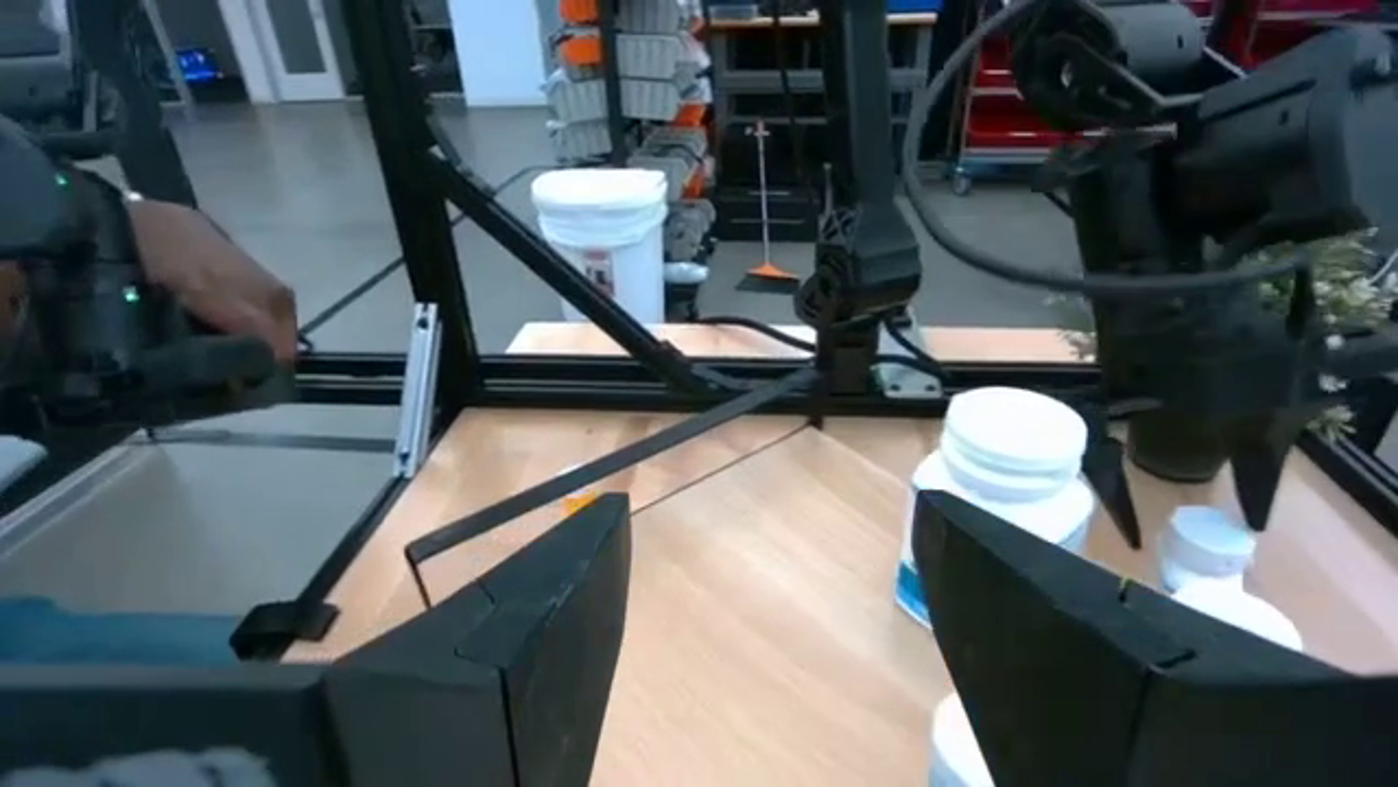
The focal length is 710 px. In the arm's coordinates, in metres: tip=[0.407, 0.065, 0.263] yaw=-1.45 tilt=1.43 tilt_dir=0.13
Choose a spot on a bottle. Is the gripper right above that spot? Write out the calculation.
Bottle: at (1008, 457)
Where the gripper would land: below the image
Error right in the image ≈ 0.073 m
Error up in the image ≈ 0.079 m
Image right, in the arm's axes = (cos(yaw), sin(yaw)) = (cos(-1.45), sin(-1.45)) = (0.121, -0.993)
Image up, in the arm's axes = (-sin(yaw), cos(yaw)) = (0.993, 0.121)
Move = error right × image right + error up × image up = 0.073 × (0.121, -0.993) + 0.079 × (0.993, 0.121) = (0.087, -0.063) m
New position = tip + move = (0.407, 0.065) + (0.087, -0.063) = (0.494, 0.002) m
Length of the move = √(0.087² + (-0.063)²) = 0.107 m
Lined up (within 0.02 m)? 0.107 ≥ 0.02, so no
